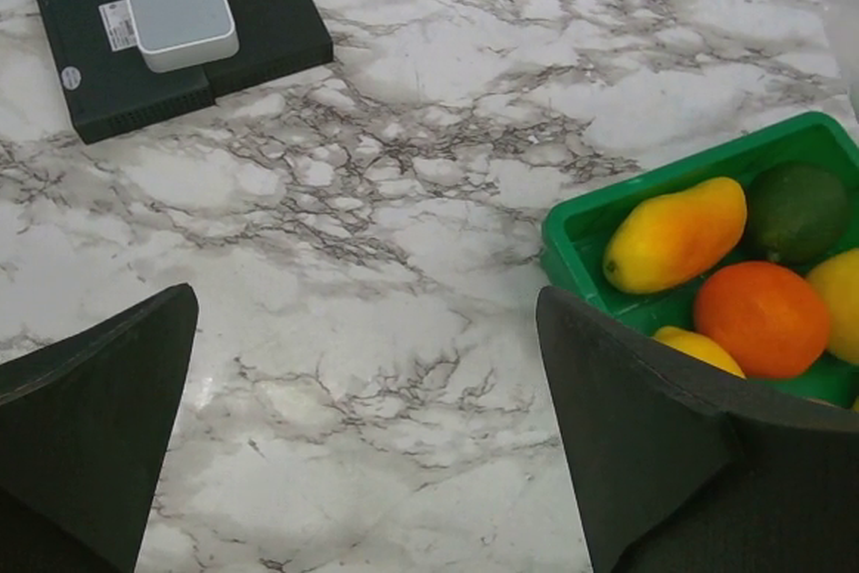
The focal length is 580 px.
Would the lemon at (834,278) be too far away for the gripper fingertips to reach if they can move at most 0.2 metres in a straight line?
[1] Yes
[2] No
[1]
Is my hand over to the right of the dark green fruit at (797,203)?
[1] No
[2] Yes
[1]
